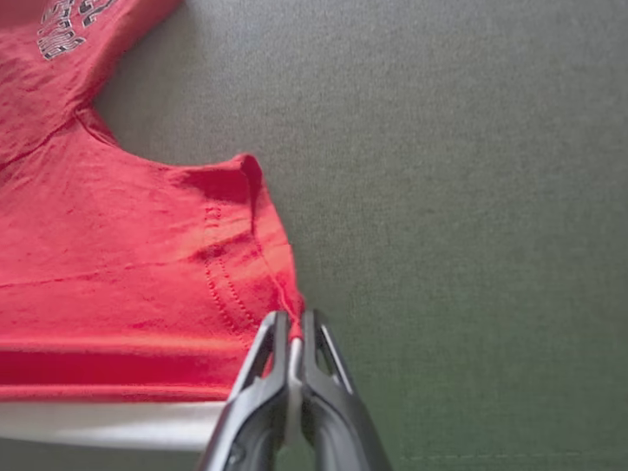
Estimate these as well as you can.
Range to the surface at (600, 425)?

approximately 14.3 cm

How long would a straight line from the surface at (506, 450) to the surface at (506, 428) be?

approximately 0.8 cm

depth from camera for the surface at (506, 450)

approximately 14.6 cm

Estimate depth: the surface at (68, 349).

approximately 16.0 cm

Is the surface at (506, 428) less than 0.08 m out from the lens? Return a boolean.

false

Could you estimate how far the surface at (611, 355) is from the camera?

approximately 14.9 cm

